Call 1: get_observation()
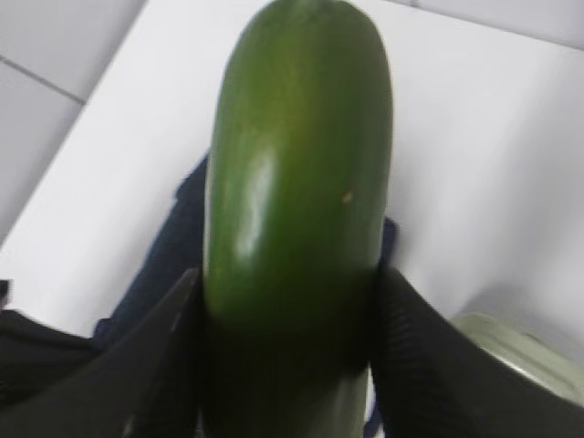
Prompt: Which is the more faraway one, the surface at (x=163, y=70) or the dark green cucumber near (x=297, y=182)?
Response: surface at (x=163, y=70)

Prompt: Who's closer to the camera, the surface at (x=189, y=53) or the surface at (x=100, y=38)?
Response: surface at (x=189, y=53)

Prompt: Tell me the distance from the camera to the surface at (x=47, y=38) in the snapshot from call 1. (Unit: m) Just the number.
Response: 0.662

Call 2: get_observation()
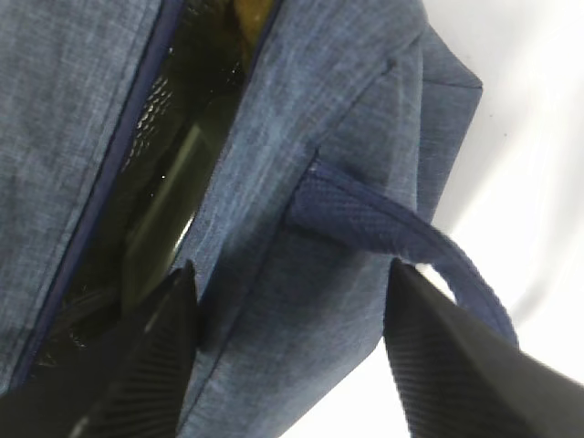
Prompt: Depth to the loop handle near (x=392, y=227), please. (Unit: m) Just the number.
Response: 0.108

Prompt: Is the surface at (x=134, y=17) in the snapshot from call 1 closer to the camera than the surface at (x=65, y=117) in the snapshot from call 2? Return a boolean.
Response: false

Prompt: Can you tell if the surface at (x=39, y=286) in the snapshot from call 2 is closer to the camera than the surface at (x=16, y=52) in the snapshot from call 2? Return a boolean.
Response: false

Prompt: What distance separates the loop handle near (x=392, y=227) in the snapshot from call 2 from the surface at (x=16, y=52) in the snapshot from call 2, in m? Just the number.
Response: 0.102

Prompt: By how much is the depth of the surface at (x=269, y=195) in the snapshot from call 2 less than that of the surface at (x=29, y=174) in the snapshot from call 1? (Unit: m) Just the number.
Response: 0.616

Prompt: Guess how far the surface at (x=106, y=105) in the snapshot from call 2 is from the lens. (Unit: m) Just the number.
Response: 0.122

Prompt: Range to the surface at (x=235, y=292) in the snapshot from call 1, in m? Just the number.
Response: 0.090

